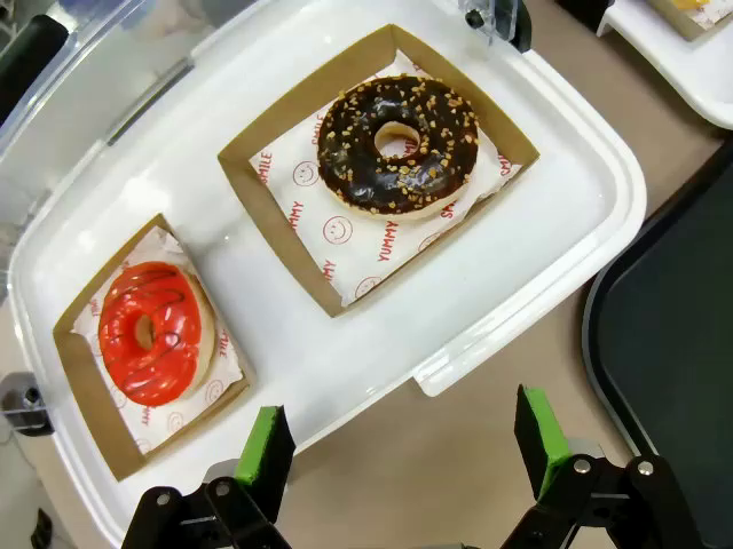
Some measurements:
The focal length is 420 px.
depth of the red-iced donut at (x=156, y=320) 23.0 centimetres.
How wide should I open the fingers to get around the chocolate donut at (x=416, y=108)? 8.8 centimetres.
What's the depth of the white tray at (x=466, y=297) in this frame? 22.8 centimetres.
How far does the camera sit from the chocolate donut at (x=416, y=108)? 21.7 centimetres.
